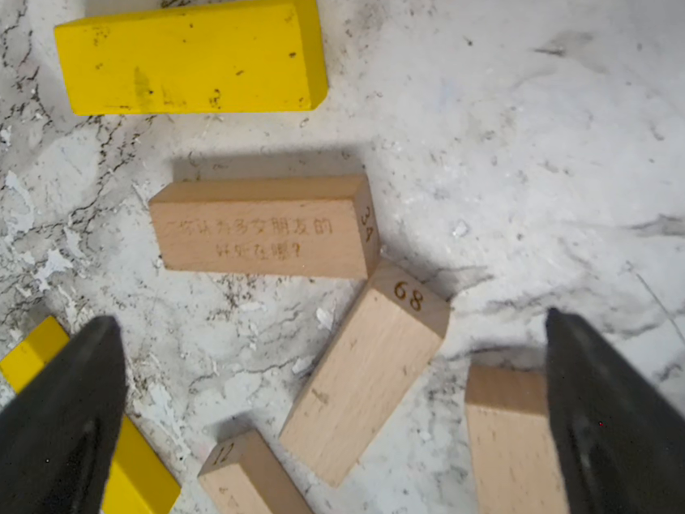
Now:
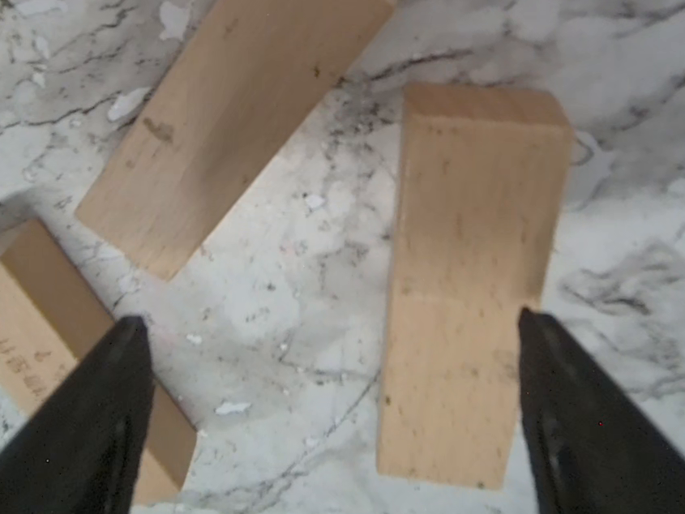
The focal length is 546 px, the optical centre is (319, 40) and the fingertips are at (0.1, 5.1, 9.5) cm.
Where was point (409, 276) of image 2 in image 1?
[487, 505]
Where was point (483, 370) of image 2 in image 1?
out of view
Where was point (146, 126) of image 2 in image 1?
[313, 393]
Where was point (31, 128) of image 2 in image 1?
[250, 374]
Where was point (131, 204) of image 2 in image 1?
[309, 438]
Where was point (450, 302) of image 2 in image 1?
out of view
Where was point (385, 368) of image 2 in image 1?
out of view
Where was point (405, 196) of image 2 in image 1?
[473, 451]
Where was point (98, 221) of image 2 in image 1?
[291, 446]
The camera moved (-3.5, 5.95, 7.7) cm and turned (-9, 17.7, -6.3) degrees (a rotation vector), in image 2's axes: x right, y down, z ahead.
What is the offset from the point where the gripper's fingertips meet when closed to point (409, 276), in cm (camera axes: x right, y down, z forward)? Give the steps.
Match in image 1: (487, 505)
Lens distortion: small
Corrected for the turn = (487, 505) rotated by (9, -17.7, 6.3) degrees = (265, 367)
Shift in x = 265 − 409 = -144 px
Pixels from centre = 265 − 319 = -54 px
Depth = (focal length × move right − pixels from centre × move ahead) ÷ shift = (546 × (-3.5) − (-54) × 7.7) ÷ (-144) = (-1911 − (-415.8)) ÷ (-144) = -1495.2 ÷ (-144) = 10.4 cm
Right of the camera ≈ 1.7 cm
Down from the camera ≈ 4.2 cm
From the fingertips = (right, down, depth) − fingertips = (1.7, 4.2, 10.4) − (0.1, 5.1, 9.5) = (1.6, -0.9, 0.9) cm
Would the fingertips close on that exact spot? maybe
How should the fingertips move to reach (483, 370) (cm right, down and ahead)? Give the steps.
Match in image 1: out of view, so can't triangulate
Depth by eye ≈ 11.5 cm
Right of the camera ≈ 3.4 cm
Down from the camera ≈ 6.5 cm
From the fingertips = (right, down, depth) − fingertips = (3.4, 6.5, 11.5) − (0.1, 5.1, 9.5) = (3.3, 1.4, 2.0) cm
Would the fingertips close on that exact spot? no
